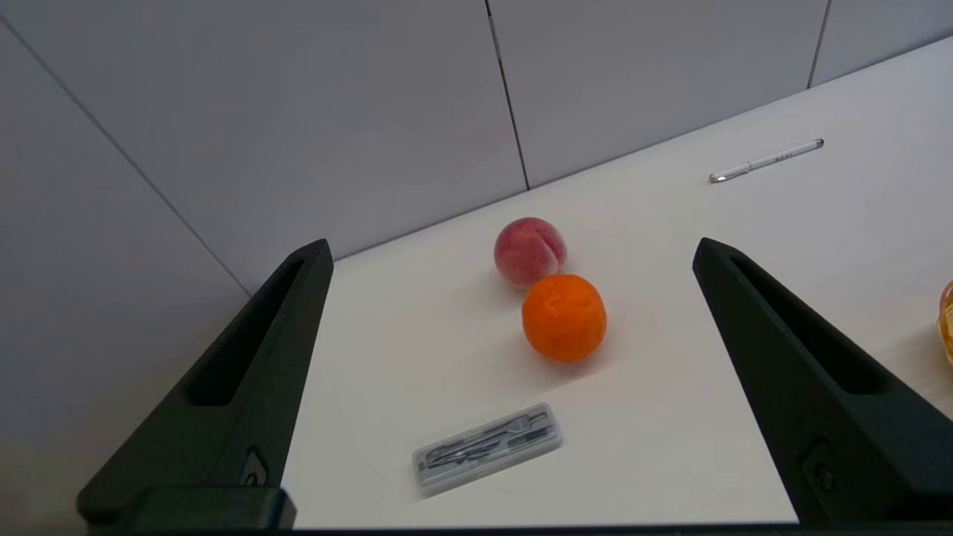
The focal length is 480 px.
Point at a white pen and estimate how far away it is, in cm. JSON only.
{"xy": [767, 161], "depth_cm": 56.2}
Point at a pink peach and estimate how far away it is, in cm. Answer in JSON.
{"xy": [530, 249], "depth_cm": 47.3}
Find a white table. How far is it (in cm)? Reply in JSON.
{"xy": [671, 418], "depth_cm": 38.9}
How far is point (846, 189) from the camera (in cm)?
50.7
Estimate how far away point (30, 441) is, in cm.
71.6
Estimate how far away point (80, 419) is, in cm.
71.5
